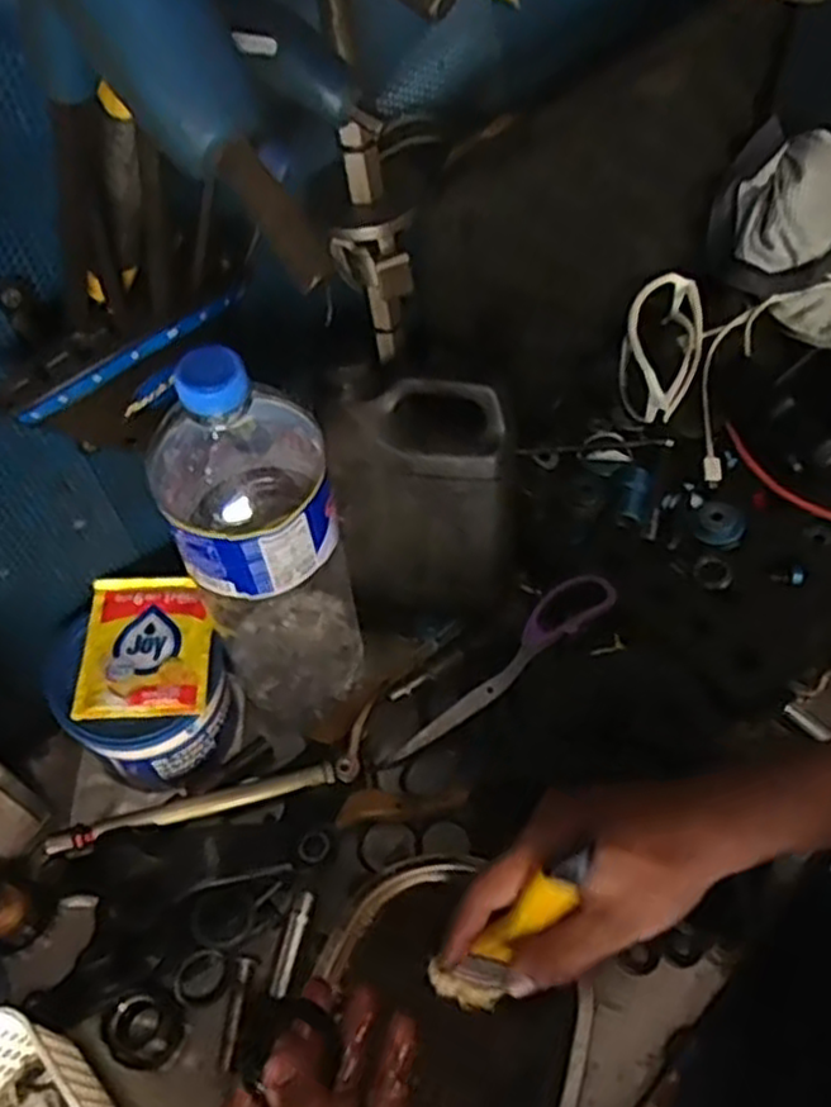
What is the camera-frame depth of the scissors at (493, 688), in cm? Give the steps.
Edges: (378, 767), (610, 583)
Actual size across the line of sight ≈ 20.2 cm
Size in pixels = √((610 - 378)² + (767 - 583)²) = 296 px
Focal length ≈ 870 px
Distance = focal length × actual size / size in pixels = 870 × 20.2 / 296 = 59.4 cm
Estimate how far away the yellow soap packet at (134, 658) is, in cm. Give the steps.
Edges: (83, 649), (211, 649)
Actual size across the line of sight ≈ 8.0 cm
Size in pixels = 211 - 83 = 128 px
Distance = focal length × actual size / size in pixels = 870 × 8.0 / 128 = 54.4 cm
